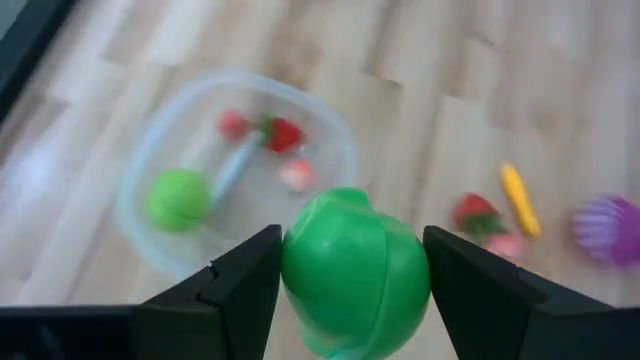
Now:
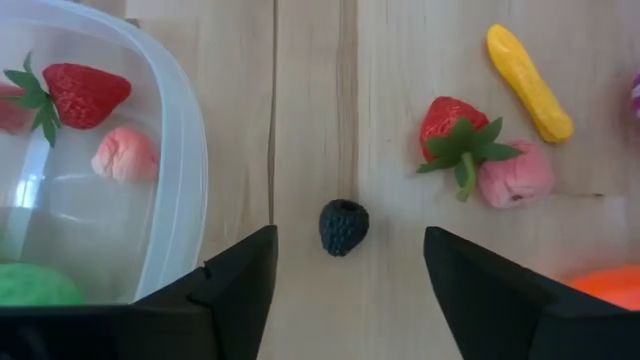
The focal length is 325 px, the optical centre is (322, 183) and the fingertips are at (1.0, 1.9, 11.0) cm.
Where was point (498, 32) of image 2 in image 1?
[507, 168]
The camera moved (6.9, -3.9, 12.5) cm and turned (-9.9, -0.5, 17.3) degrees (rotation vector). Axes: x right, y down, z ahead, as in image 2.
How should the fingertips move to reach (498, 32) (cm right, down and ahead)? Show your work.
Match in image 1: (507, 168)
Lens distortion: small
With the camera's turn undone = (507, 168) rotated by (9.9, 0.5, -17.3) degrees = (496, 53)
Parallax in y = 53 - 32 = 21 px
Pixels from centre = 53 - 183 = -130 px
Depth = (focal length × move down - pixels from centre × move ahead) / parallax = (325 × (-3.9) - (-130) × 12.5) / 21 = (-1267.5 - (-1625)) / 21 = 357.5 / 21 = 17.0 cm
Right of the camera ≈ 9.3 cm
Down from the camera ≈ -8.0 cm
From the fingertips = (right, down, depth) - fingertips = (9.3, -8.0, 17.0) - (1.0, 1.9, 11.0) = (8.3, -9.9, 6.0) cm
Would closing now pinch that exact spot? no
